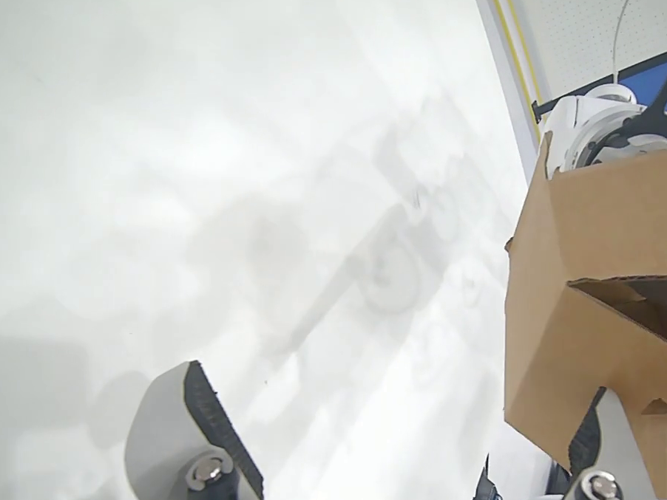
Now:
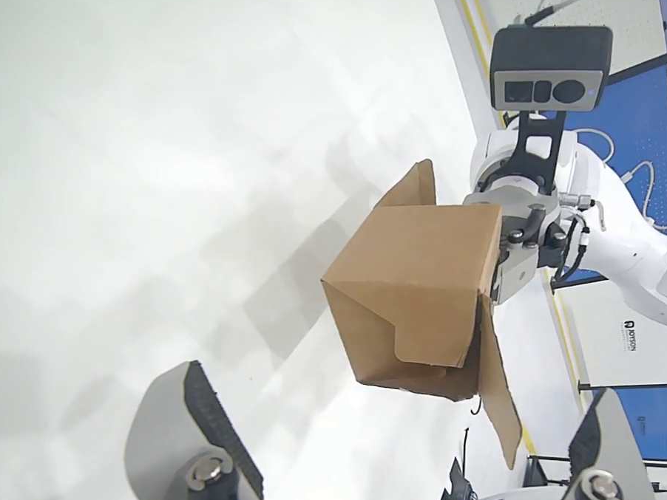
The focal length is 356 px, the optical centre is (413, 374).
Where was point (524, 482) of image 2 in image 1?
[547, 488]
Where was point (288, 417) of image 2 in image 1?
[319, 423]
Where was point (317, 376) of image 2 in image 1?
[348, 379]
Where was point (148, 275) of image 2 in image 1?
[173, 273]
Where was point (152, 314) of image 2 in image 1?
[177, 314]
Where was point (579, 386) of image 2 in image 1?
hidden
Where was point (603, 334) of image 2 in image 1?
hidden
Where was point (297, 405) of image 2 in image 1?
[328, 411]
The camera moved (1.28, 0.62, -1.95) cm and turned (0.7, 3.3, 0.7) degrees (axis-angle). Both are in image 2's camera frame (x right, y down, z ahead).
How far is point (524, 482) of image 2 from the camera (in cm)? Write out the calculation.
Same point in image 1: (547, 488)
Lens distortion: small
Corrected for the turn = (547, 488) rotated by (-0.7, -3.3, -0.7) degrees = (526, 489)
Parallax in y = 489 - 482 = 7 px, too small to triangulate
Estimated depth ≈ 242.8 cm
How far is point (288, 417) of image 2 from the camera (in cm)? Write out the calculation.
Same point in image 1: (319, 423)
Lens distortion: small
Corrected for the turn = (319, 423) rotated by (-0.7, -3.3, -0.7) degrees = (297, 430)
Parallax in y = 430 - 417 = 13 px
Pixels from centre = 430 - 374 = 56 px
Depth = (focal length · move down - pixels from centre · move ahead) / parallax = (356 · 0.62 - 56 · (-1.95)) / 13 = (220.72 - (-109.2)) / 13 = 329.92 / 13 = 25.4 cm
